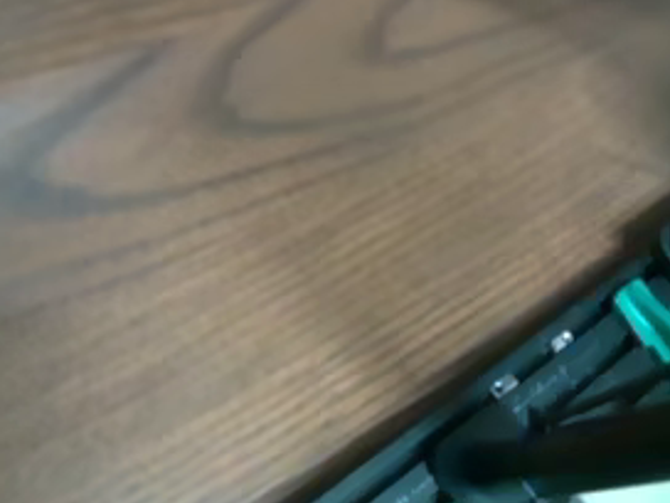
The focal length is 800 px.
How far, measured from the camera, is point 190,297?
13.22 inches

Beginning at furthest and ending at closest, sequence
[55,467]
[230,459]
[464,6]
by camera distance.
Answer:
1. [464,6]
2. [230,459]
3. [55,467]

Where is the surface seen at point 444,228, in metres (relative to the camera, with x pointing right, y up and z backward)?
(0.054, 0.011, -0.395)

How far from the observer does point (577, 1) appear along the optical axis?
49.1 centimetres

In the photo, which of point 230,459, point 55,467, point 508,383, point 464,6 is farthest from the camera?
point 464,6

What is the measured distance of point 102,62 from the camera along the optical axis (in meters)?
0.360

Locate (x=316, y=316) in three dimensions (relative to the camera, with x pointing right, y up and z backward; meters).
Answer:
(-0.008, -0.029, -0.354)

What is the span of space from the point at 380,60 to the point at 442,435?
196 millimetres

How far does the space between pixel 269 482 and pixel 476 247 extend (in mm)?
156

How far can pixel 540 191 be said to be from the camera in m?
0.426

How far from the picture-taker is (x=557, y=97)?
455 millimetres

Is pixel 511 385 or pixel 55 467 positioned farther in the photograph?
pixel 511 385

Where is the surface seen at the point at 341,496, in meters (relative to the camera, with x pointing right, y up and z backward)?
(0.002, -0.095, -0.309)

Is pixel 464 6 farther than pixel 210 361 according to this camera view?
Yes

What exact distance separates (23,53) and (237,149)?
10.2cm

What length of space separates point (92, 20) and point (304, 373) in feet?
0.613

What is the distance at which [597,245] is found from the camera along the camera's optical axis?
1.400 feet

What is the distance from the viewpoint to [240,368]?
332mm

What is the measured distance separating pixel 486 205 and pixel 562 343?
0.265 ft

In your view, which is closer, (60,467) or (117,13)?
(60,467)

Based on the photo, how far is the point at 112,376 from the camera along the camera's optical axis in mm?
313

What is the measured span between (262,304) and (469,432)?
10.3 centimetres

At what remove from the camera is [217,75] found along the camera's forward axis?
38.0 centimetres
